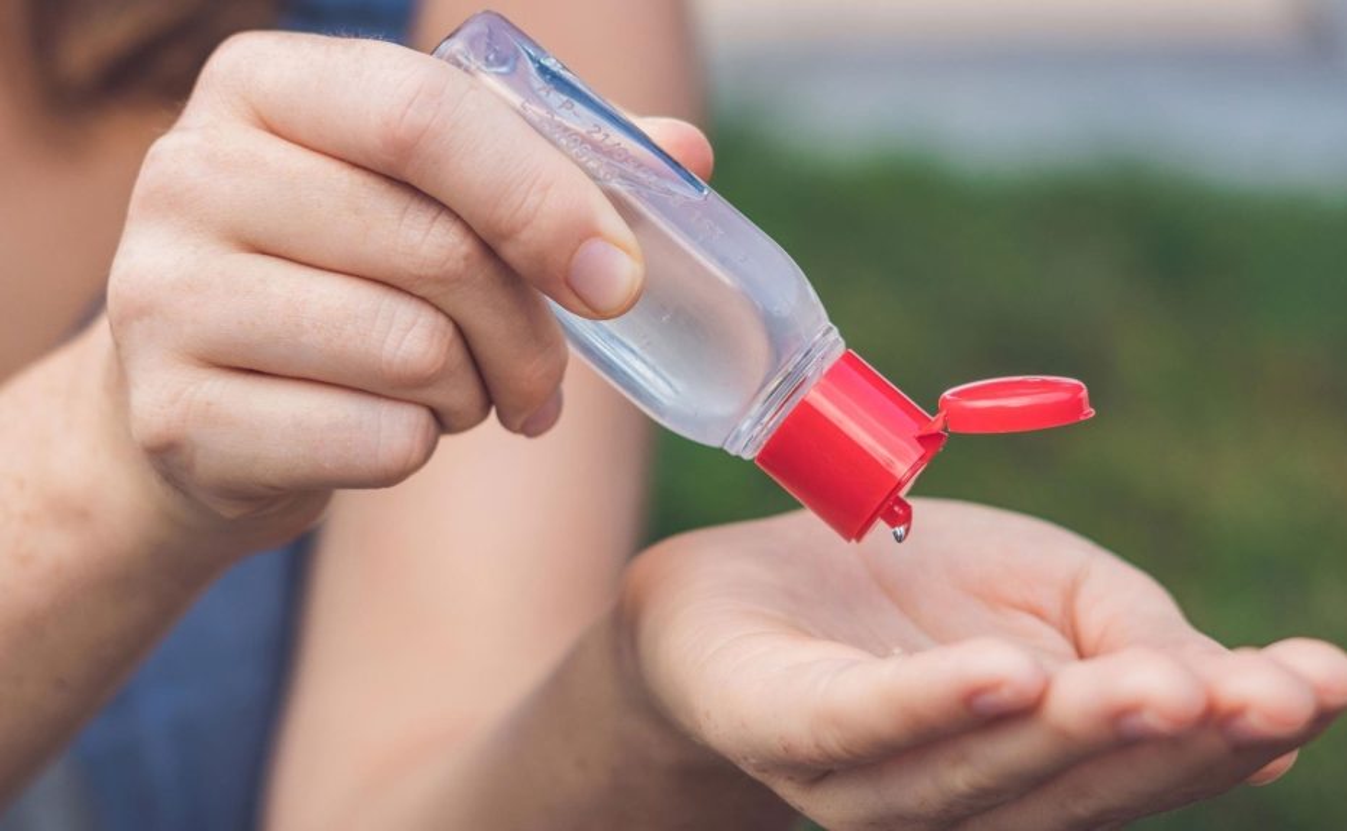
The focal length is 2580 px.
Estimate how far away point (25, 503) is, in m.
0.46
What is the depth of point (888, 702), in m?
0.35
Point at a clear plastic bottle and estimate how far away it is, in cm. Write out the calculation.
Pixel: (713, 311)
Edges: (470, 20), (904, 529)
Size in pixels = √((904 − 470)² + (529 − 20)²) = 669 px
Actual size ≈ 11.0 cm
Depth = focal length × actual size ÷ size in pixels = 2580 × 11.0 ÷ 669 = 42.4 cm
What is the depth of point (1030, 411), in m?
0.42
